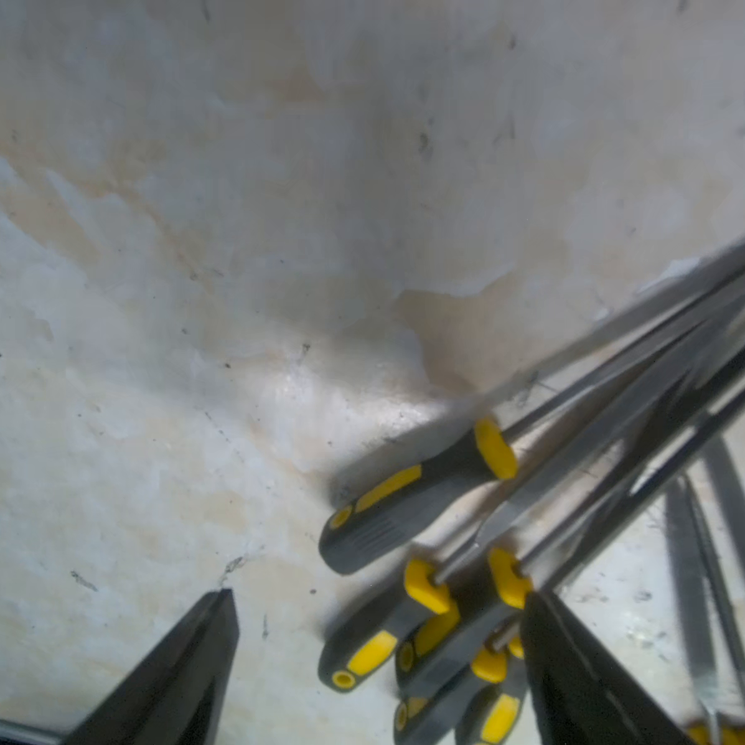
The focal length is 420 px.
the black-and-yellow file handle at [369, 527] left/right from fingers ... 0.5 centimetres to the left
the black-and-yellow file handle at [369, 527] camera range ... 11.6 centimetres
